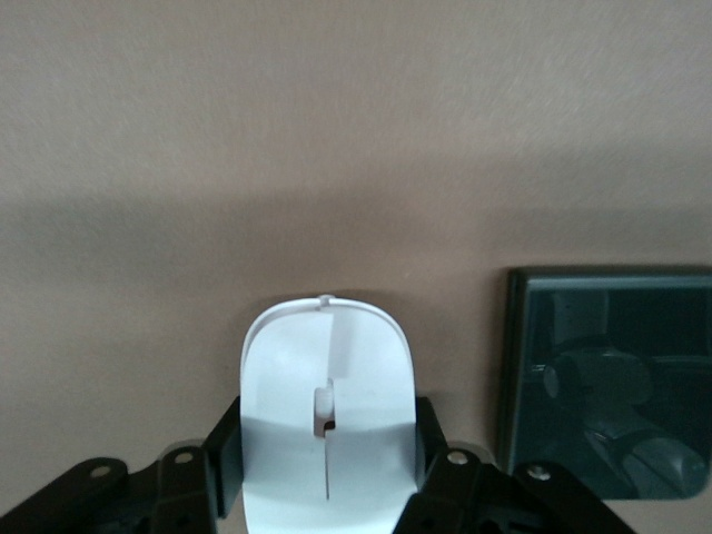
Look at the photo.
Give a pixel on the white oval mouse, and its distance along the optical axis in cm. -> (328, 417), 13.6cm
